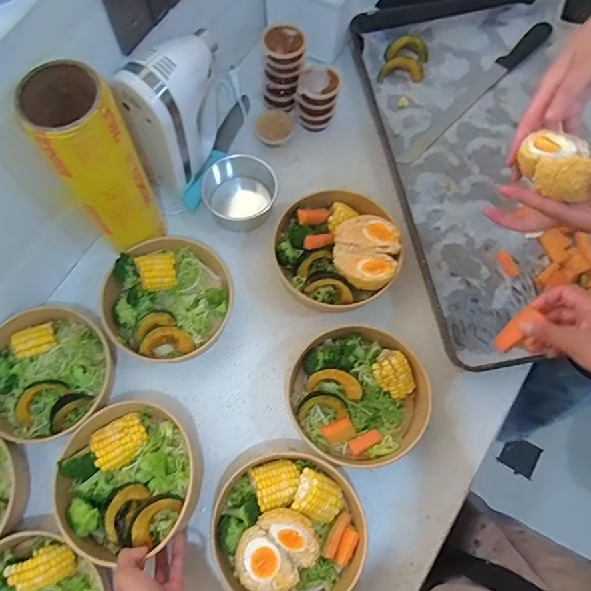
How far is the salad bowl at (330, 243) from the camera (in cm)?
61.3
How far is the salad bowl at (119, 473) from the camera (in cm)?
52.1
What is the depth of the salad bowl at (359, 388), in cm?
56.6
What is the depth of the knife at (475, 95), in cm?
71.7
